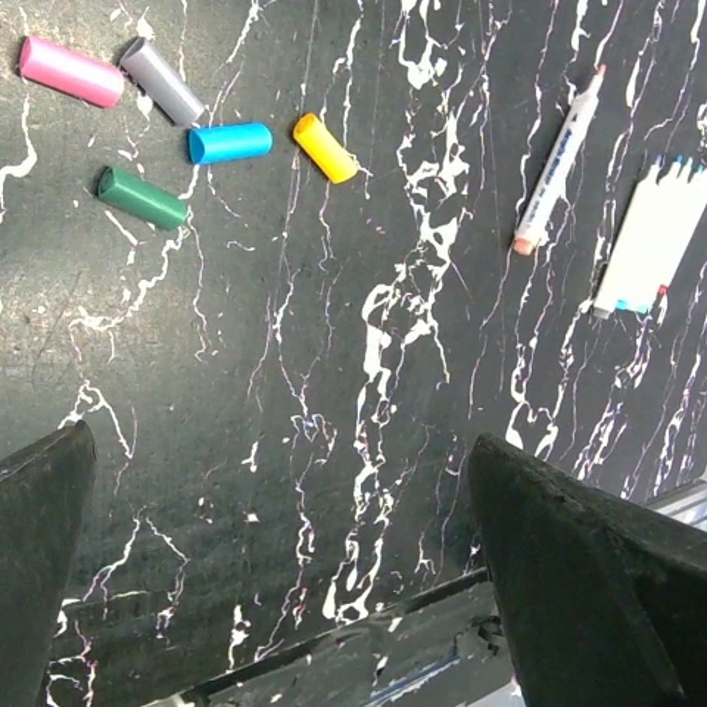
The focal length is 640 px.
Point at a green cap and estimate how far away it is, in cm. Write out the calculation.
Position in the image: (143, 196)
Edges: (98, 178), (183, 220)
Size in pixels = sqrt((183 - 98)**2 + (220 - 178)**2) = 95 px
Real size ~ 3.3 cm
Depth = focal length * real size / size in pixels = 640 * 3.3 / 95 = 22.2 cm
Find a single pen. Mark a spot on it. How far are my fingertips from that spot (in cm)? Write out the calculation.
Where the fingertips would meet: at (277, 440), depth ~ 14.9 cm
Single pen: at (560, 161), depth ~ 36.2 cm
Ahead = object depth - fingertip depth = 36.2 - 14.9 = 21.3 cm
Right of the fingertips ~ 15.9 cm
Down from the fingertips ~ -13.2 cm
Distance = sqrt(ahead**2 + right**2 + down**2) = sqrt(21.3**2 + 15.9**2 + (-13.2)**2) = 29.7 cm
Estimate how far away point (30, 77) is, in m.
0.20
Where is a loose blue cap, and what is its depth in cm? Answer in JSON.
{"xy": [230, 143], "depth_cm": 23.6}
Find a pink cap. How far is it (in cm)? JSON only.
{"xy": [71, 71], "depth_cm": 19.8}
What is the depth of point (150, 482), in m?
0.28
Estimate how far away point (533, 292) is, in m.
0.39
